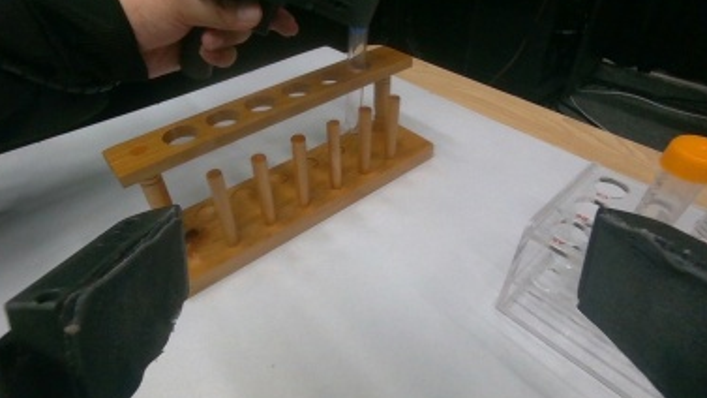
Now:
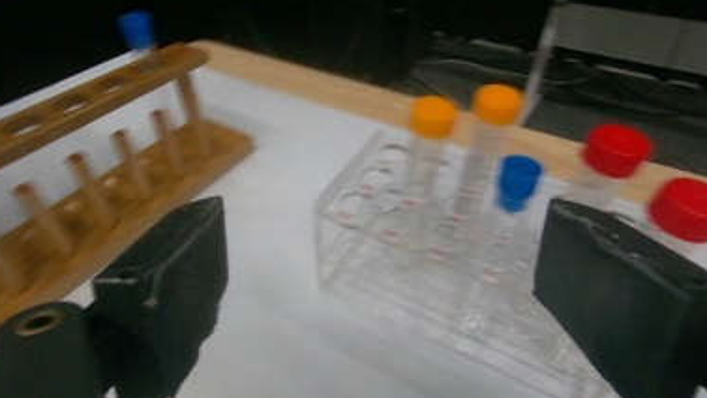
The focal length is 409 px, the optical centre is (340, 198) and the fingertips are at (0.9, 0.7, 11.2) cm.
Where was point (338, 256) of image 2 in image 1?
[527, 279]
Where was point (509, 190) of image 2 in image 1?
out of view
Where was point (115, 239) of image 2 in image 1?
[306, 217]
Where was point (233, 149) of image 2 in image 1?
[415, 152]
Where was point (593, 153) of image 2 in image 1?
out of view
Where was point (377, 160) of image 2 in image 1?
[593, 191]
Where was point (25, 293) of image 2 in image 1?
[236, 246]
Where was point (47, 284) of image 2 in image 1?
[252, 242]
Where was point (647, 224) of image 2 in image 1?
out of view
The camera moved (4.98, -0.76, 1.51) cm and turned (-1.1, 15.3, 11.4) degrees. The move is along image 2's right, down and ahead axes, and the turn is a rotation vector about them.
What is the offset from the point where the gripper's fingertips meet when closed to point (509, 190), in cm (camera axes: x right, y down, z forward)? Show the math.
Same point in image 1: out of view, so can't triangulate
Depth ≈ 15.9 cm
Right of the camera = (x - centre x) * depth / focal length = (509 - 340) * 15.9 / 409 = 6.6 cm
Down from the camera = (y - centre y) * depth / focal length = (190 - 198) * 15.9 / 409 = -0.3 cm
Offset = (right, down, depth) - fingertips = (6.6, -0.3, 15.9) - (0.9, 0.7, 11.2) = (5.7, -1.0, 4.7) cm
Would the fingertips close on that exact spot? no
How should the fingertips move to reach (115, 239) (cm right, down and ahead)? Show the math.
Same point in image 1: (306, 217)
Lens distortion: small
Without the rotation = (306, 217) rotated by (1.1, -15.3, -11.4) degrees = (196, 228)
Parallax in x = 196 - 115 = 81 px
Pixels from centre = 196 - 340 = -144 px
Depth = (focal length * move right - pixels from centre * move ahead) / parallax = (409 * 4.98 - (-144) * 1.51) / 81 = (2036.82 - (-217.44)) / 81 = 2254.26 / 81 = 27.8 cm
Right of the camera ≈ -15.4 cm
Down from the camera ≈ 2.8 cm
Offset = (right, down, depth) - fingertips = (-15.4, 2.8, 27.8) - (0.9, 0.7, 11.2) = (-16.3, 2.1, 16.6) cm
Would the fingertips close on that exact spot? no
